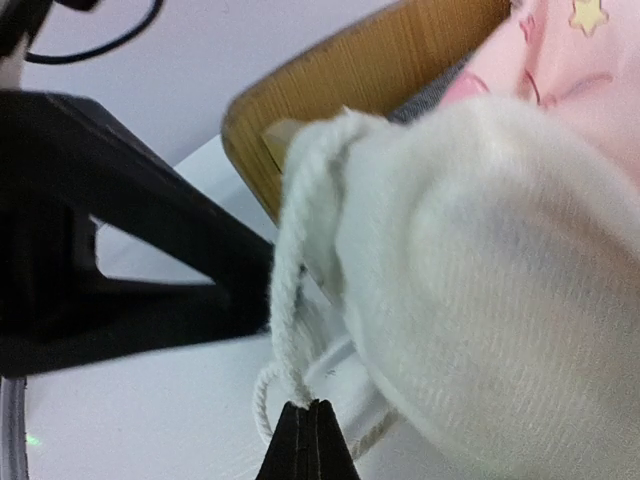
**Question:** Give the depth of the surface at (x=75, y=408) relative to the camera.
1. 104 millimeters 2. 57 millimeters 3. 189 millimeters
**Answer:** 3

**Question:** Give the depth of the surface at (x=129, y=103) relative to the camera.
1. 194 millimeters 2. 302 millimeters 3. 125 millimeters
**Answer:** 2

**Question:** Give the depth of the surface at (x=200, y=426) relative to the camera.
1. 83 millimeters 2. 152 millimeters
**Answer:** 2

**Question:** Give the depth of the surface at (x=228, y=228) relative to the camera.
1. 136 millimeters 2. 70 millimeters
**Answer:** 2

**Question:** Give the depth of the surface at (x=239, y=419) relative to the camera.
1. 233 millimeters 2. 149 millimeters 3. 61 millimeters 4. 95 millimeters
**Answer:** 2

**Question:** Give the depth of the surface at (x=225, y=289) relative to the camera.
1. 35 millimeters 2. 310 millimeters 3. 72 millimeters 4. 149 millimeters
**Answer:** 3

